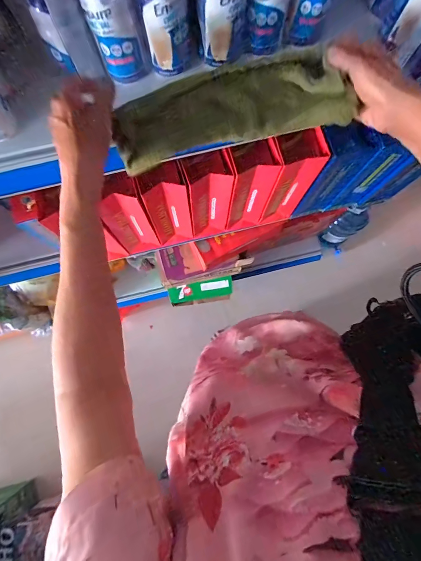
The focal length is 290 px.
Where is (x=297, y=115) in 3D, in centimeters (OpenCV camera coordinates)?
(10.2, -19.2, 33.8)

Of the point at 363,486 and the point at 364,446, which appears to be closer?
the point at 363,486

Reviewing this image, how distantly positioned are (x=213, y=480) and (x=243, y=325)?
9.38 inches

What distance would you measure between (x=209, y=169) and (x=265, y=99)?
17.4 cm

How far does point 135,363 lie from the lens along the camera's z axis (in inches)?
51.22

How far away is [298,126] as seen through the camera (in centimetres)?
34.4

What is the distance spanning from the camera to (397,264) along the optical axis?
1.220 metres

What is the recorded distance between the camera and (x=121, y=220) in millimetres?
584

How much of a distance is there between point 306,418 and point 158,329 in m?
1.188

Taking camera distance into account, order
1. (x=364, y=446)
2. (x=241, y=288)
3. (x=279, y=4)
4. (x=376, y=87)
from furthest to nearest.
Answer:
1. (x=241, y=288)
2. (x=279, y=4)
3. (x=376, y=87)
4. (x=364, y=446)

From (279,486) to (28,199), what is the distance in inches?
21.40

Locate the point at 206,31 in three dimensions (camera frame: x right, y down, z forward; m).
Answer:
(-0.005, -0.299, 0.347)

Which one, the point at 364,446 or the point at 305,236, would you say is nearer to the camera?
the point at 364,446

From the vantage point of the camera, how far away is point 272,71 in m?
0.327

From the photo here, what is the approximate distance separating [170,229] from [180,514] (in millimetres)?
527

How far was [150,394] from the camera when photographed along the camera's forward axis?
1.313 m

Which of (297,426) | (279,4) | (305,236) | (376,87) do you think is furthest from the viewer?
(305,236)

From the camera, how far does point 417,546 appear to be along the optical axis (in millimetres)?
132

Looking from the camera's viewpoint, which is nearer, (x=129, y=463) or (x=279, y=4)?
(x=129, y=463)

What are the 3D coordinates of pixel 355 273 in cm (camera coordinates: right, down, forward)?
(68.1, -3.4, 135.8)

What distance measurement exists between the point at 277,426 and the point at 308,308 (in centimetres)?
135.4

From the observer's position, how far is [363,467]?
0.175 meters

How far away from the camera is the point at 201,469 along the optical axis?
222 millimetres
